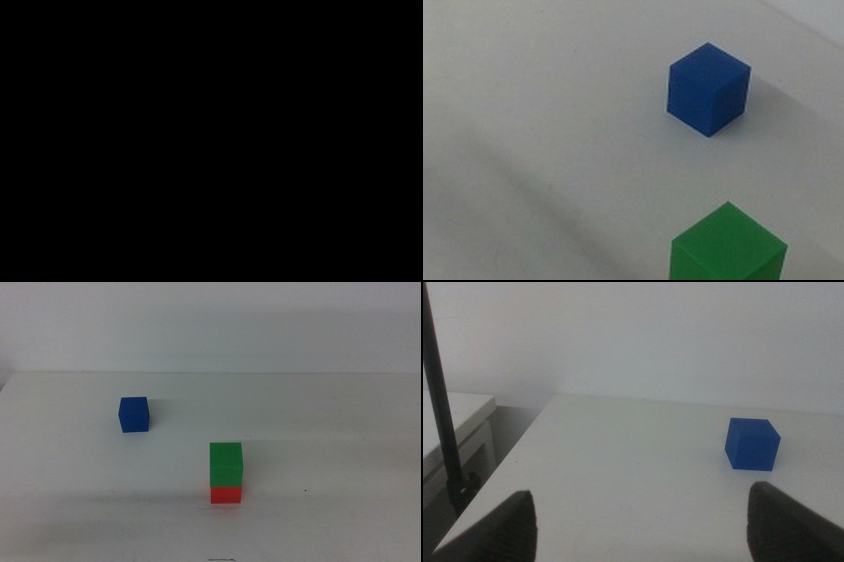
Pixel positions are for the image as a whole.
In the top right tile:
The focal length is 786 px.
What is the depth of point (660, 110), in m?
0.697
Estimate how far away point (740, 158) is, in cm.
66.2
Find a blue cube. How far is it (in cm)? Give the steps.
Pixel: (708, 91)
Edge pixels: (671, 64), (743, 112)
Size in the image = sqrt((743 - 671)^2 + (112 - 64)^2) = 87 px
True size: about 7.8 cm
Depth = focal length * true size / size in the image = 786 * 7.8 / 87 = 70.5 cm
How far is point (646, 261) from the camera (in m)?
0.591
